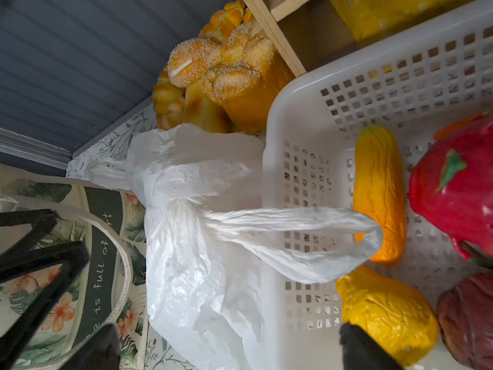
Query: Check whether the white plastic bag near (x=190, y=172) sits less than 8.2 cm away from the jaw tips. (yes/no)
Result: no
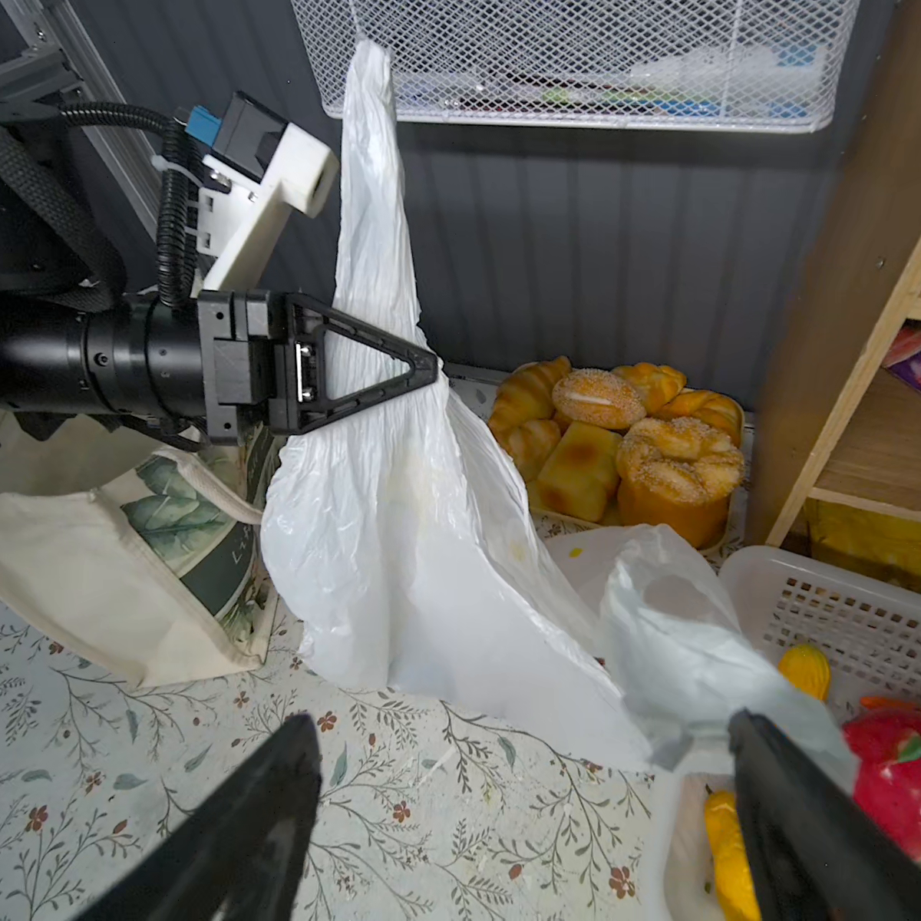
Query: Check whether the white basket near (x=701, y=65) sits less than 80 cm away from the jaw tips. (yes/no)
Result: yes
